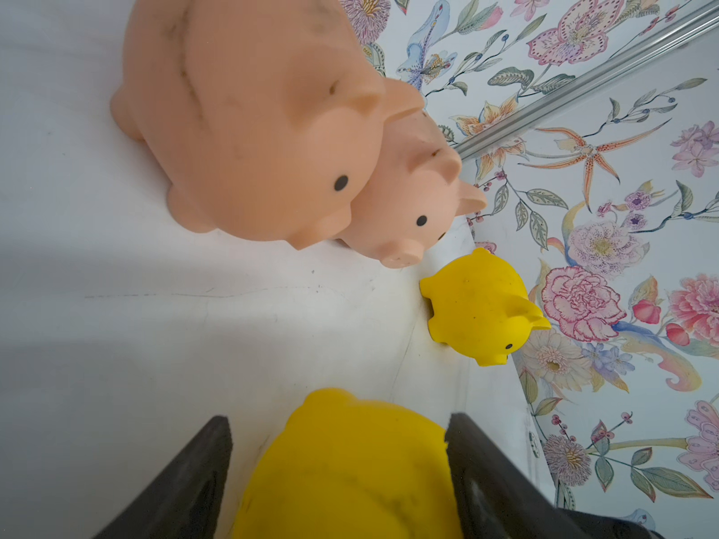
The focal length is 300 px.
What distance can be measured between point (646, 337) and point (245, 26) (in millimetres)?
823

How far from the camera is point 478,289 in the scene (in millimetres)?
322

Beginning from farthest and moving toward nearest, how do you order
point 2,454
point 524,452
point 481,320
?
1. point 524,452
2. point 481,320
3. point 2,454

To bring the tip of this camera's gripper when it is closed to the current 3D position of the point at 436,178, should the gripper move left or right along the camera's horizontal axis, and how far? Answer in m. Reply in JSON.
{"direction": "right", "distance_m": 0.054}

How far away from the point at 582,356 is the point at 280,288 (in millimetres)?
736

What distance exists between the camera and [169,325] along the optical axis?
0.407ft

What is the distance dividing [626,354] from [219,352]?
0.789 metres

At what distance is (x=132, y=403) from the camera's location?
0.348 feet

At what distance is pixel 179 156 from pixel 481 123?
81.7 centimetres

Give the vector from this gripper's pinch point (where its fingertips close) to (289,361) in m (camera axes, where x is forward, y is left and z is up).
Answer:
(0.077, 0.034, -0.001)

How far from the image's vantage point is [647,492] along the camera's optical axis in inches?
24.23

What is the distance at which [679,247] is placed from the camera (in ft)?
2.010

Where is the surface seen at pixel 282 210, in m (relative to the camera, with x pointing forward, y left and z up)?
(0.116, 0.031, 0.022)

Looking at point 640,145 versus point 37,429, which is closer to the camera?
point 37,429

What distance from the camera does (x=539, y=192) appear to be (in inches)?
29.15

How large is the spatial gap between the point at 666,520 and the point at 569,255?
480 mm

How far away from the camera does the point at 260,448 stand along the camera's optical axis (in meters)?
0.143

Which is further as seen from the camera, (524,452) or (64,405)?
(524,452)

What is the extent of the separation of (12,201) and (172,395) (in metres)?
0.084

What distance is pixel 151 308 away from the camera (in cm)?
12.0

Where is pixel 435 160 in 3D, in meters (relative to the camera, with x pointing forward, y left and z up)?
(0.180, -0.044, 0.060)

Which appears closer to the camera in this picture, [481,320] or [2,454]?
[2,454]

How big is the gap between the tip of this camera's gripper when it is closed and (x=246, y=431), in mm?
68

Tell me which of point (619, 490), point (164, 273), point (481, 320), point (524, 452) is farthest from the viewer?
point (619, 490)

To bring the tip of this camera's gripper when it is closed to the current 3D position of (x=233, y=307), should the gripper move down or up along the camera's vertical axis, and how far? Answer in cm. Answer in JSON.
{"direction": "up", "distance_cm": 3.0}

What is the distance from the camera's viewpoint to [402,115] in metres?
0.145

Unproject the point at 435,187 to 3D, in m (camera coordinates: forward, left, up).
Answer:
(0.194, -0.047, 0.049)
